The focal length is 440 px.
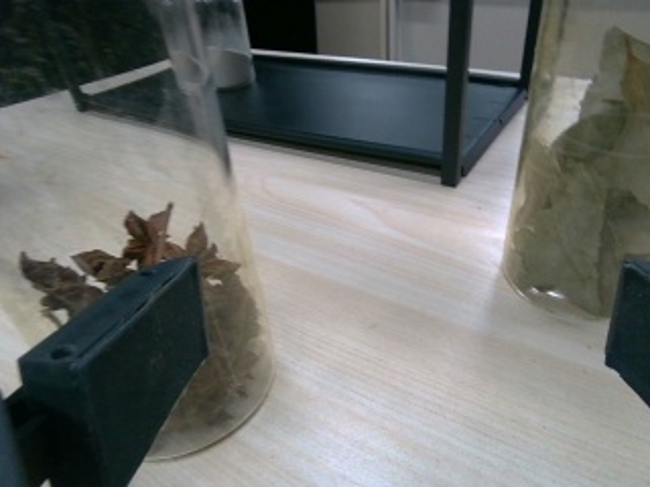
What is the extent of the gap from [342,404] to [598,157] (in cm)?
11.9

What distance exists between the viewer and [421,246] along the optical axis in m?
0.222

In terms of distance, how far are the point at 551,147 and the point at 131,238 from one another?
136 millimetres

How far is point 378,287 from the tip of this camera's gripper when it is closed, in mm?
89

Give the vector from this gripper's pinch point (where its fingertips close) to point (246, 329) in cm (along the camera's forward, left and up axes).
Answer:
(2.8, 4.3, -2.0)

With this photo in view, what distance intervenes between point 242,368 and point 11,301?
0.063 m

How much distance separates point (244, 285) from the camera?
0.134m

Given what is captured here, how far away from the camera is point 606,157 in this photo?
0.134m

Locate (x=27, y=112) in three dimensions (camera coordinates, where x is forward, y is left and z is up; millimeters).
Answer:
(86, 55, 24)

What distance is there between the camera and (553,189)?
0.503 feet

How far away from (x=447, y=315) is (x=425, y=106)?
24.5 cm

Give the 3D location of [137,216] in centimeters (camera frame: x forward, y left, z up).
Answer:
(10.3, 4.2, 0.6)

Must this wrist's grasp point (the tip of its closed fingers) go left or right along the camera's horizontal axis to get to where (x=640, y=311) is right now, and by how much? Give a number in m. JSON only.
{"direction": "right", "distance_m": 0.041}

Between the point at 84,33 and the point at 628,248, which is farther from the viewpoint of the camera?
the point at 628,248

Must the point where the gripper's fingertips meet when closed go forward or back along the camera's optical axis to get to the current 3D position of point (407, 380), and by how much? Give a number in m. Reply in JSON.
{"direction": "forward", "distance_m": 0.045}

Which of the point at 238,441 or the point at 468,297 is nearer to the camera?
the point at 238,441

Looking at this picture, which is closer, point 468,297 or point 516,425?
point 516,425

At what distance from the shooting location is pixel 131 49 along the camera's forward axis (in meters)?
0.090

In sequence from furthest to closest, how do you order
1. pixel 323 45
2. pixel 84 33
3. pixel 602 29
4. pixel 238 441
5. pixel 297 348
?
1. pixel 323 45
2. pixel 297 348
3. pixel 238 441
4. pixel 602 29
5. pixel 84 33

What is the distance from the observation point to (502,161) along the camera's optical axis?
295 millimetres

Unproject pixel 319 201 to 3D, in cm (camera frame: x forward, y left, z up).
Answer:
(26.8, 0.2, 2.5)

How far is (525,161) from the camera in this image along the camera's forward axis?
6.55 inches

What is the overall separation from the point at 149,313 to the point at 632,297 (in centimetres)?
8.7

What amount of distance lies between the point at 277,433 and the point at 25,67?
4.64 inches

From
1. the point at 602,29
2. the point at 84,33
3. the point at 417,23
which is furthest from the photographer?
the point at 417,23

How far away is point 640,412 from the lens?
13.6cm

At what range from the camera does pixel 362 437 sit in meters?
0.141
